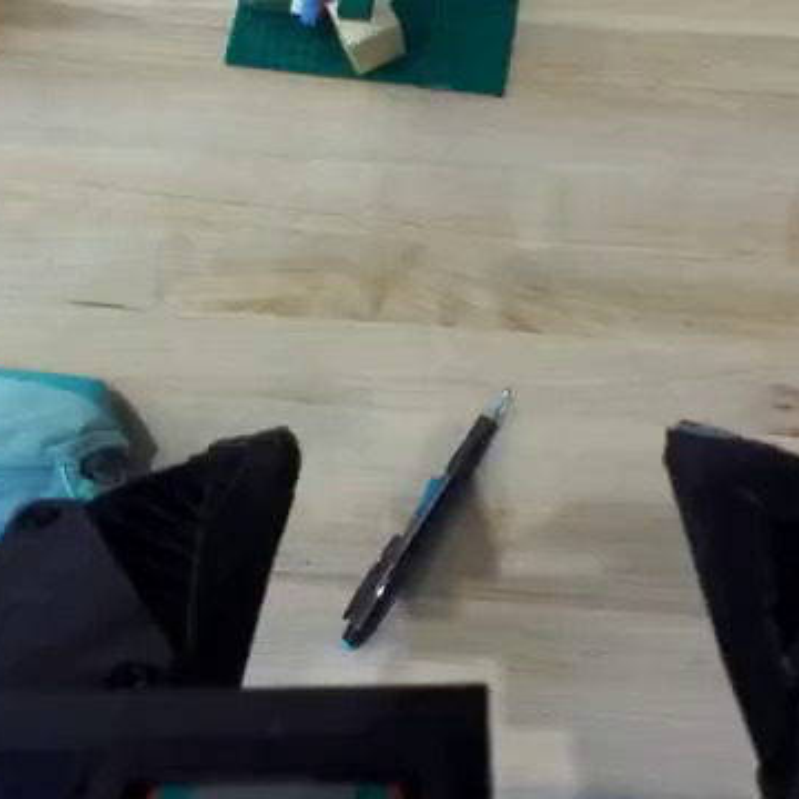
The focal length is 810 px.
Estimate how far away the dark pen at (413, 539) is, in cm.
39.2
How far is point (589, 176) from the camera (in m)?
0.438
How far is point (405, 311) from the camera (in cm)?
42.5
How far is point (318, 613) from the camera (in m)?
0.395
